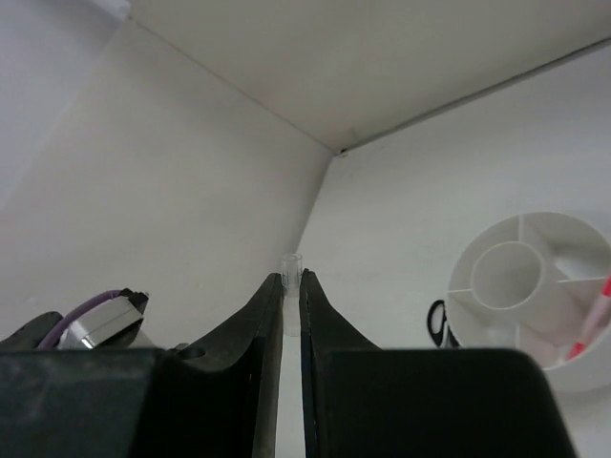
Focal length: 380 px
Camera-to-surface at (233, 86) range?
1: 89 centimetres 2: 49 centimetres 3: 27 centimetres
1

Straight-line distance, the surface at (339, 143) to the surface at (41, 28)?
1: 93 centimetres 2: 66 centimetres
2

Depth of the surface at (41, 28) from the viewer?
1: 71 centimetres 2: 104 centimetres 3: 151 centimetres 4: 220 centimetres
1

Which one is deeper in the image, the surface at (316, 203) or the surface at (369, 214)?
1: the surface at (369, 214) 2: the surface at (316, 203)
2

